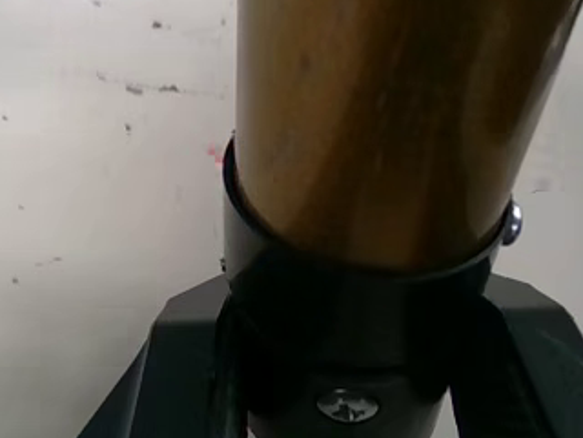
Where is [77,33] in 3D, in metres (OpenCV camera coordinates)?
(-0.058, -0.050, 0.194)

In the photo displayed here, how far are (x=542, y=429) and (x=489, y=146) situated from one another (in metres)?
0.03

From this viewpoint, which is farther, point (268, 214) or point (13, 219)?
point (13, 219)

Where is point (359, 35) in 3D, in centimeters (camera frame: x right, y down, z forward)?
(0.5, -1.4, 5.5)

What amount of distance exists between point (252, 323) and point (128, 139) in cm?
9.8

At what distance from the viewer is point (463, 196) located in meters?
0.06

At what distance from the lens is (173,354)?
7.1cm

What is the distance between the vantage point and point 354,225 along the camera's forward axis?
0.210 ft

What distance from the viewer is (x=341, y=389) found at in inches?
3.02

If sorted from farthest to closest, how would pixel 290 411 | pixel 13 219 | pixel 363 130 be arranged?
pixel 13 219, pixel 290 411, pixel 363 130

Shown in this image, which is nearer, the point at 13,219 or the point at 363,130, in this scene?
the point at 363,130

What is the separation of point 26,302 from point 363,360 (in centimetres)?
7.9

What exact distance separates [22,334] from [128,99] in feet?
0.23

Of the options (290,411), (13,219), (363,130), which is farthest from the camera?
(13,219)

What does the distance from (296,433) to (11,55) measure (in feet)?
0.46

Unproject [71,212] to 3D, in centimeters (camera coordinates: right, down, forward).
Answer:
(-4.5, -0.1, 14.7)

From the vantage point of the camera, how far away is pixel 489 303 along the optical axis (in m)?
0.08

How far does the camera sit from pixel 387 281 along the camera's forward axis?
0.07 m

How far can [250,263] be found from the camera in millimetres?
73

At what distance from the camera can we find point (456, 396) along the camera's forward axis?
0.09 meters

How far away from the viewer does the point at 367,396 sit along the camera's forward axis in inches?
3.06

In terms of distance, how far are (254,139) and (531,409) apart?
0.114ft

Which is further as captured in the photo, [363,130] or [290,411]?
[290,411]
